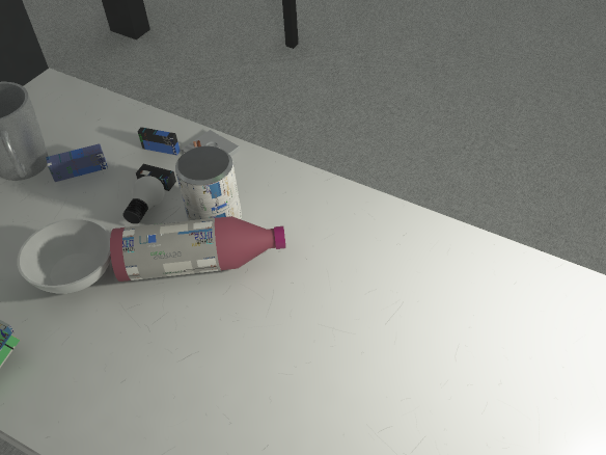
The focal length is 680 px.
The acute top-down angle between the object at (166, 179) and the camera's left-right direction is 22°.
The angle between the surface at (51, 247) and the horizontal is 54°.
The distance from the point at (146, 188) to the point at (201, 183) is 13 cm.
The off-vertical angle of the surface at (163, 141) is 1°.
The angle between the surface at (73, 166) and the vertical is 0°.
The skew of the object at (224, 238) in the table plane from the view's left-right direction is 6°.
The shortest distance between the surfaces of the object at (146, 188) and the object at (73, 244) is 4 cm.
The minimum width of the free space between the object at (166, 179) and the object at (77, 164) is 6 cm.
